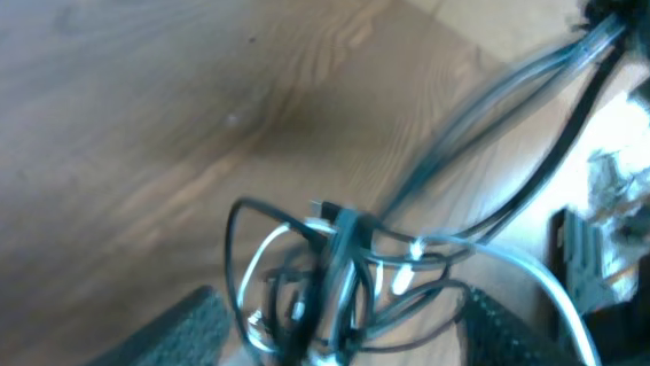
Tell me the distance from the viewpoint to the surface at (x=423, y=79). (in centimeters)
About 61.7 centimeters
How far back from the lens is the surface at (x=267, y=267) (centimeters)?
About 34.4 centimeters
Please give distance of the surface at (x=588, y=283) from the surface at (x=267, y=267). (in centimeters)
About 37.9 centimeters
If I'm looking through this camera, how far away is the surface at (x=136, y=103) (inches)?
About 15.7 inches
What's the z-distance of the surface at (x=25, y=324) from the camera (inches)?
About 10.5 inches
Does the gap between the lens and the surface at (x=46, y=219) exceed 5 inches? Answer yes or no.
Yes
